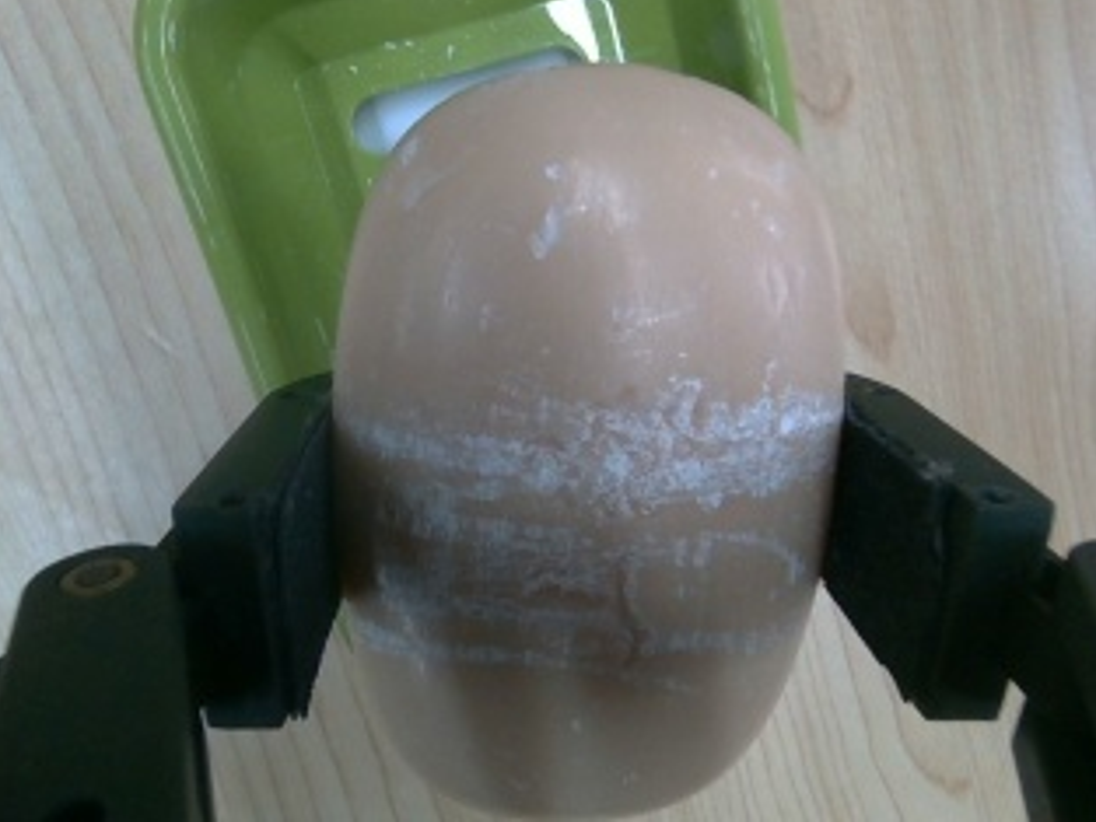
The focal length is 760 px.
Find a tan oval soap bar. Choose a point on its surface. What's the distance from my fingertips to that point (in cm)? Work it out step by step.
Where the fingertips would meet: at (594, 460), depth ~ 11.2 cm
Tan oval soap bar: at (590, 376), depth ~ 6.2 cm
Ahead = object depth - fingertip depth = 6.2 - 11.2 = -5.0 cm
Right of the fingertips ~ -0.4 cm
Down from the fingertips ~ -1.1 cm
Total distance = sqrt(ahead**2 + right**2 + down**2) = sqrt((-5.0)**2 + (-0.4)**2 + (-1.1)**2) = 5.1 cm
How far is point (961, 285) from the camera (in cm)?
16.1
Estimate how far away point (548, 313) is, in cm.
6.1
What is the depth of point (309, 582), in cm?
7.1
